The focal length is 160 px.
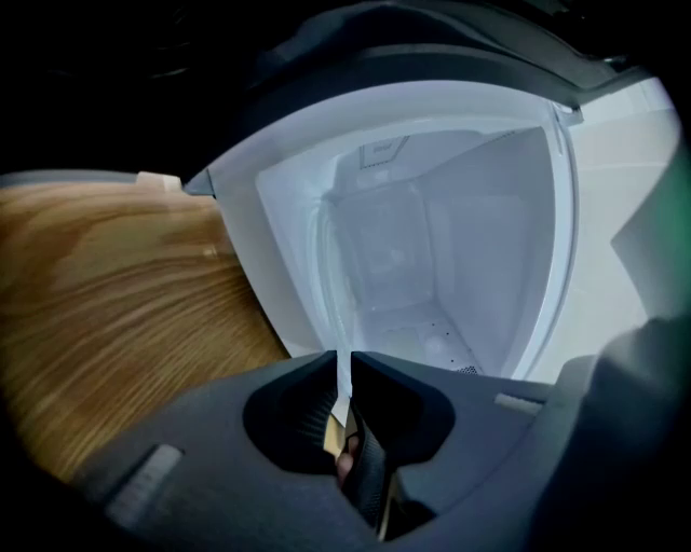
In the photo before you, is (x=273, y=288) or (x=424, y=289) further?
(x=424, y=289)

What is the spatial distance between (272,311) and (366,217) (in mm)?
257

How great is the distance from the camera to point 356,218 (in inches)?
11.82

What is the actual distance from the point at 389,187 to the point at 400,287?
0.204 meters

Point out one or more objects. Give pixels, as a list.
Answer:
- clear glass turntable plate (330, 281)

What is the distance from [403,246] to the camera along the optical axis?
1.022 ft

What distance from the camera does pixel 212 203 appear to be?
0.083 meters

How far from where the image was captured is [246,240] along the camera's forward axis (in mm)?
79

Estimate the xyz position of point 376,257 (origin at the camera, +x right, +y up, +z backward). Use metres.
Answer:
(0.062, 0.032, -0.323)

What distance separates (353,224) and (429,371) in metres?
0.277

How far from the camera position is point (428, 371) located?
0.213 ft

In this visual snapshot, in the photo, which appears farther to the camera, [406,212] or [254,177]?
[406,212]

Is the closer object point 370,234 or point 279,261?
point 279,261

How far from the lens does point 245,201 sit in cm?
7.0

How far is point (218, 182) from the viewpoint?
0.064m

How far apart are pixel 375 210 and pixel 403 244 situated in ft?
0.282

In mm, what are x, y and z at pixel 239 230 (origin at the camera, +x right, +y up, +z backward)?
(-56, 23, -76)

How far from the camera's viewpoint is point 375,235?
31.0 cm
